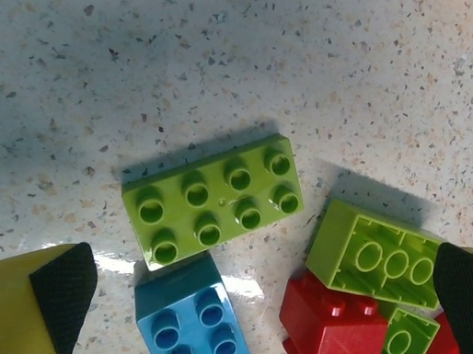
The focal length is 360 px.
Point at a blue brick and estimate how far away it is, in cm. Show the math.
Location: (187, 317)
Endpoints: (142, 336), (230, 301)
Span in pixels = sqrt((230 - 142)^2 + (336 - 301)^2) = 95 px
Actual span: about 3.1 cm
Distance from the camera = focal length * actual span / span in pixels = 360 * 3.1 / 95 = 11.7 cm
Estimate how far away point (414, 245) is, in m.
0.159
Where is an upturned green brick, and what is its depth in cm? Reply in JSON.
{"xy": [375, 257], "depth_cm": 14.8}
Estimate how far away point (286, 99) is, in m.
0.144
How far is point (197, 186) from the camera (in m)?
0.126
